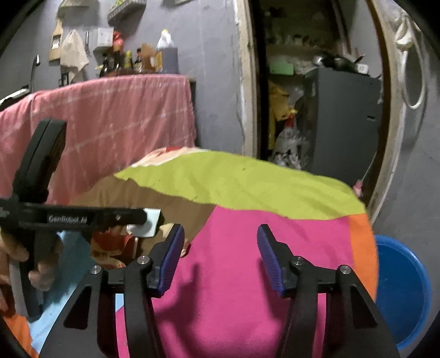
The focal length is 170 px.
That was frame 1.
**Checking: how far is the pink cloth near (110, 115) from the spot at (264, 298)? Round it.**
approx. 45 centimeters

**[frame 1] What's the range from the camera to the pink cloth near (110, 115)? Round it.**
approx. 33 centimeters

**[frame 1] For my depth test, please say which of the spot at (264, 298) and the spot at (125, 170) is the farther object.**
the spot at (125, 170)

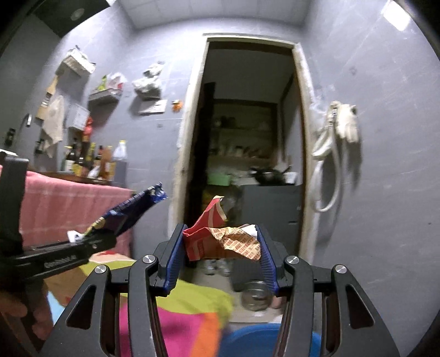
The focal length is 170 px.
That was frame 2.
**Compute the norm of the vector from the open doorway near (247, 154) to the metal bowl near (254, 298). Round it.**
approx. 166 centimeters

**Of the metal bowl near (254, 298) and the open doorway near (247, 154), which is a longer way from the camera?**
the open doorway

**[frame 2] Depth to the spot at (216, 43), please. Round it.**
approx. 98 centimeters

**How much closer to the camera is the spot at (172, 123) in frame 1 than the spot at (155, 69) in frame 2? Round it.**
28 centimeters

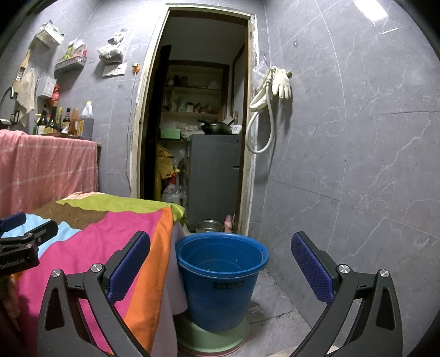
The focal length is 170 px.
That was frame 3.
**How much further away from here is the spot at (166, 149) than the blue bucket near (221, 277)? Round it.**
approx. 170 centimeters

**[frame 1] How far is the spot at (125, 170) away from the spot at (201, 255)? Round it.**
approx. 29 centimeters

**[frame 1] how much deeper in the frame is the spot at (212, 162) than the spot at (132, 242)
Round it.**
approx. 17 centimeters

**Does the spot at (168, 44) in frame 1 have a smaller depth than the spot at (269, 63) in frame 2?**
yes

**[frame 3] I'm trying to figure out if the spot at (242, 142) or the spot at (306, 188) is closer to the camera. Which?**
the spot at (306, 188)

